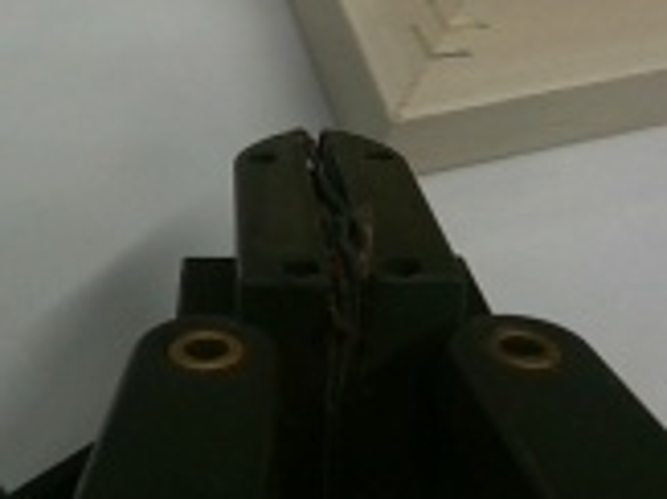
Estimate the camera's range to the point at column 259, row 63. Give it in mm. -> 153 millimetres
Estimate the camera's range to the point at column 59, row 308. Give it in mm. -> 125 millimetres
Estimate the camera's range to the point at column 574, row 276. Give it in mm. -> 148 millimetres
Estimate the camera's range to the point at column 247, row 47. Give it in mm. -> 154 millimetres
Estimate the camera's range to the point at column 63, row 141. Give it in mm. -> 135 millimetres
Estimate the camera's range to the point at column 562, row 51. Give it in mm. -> 163 millimetres
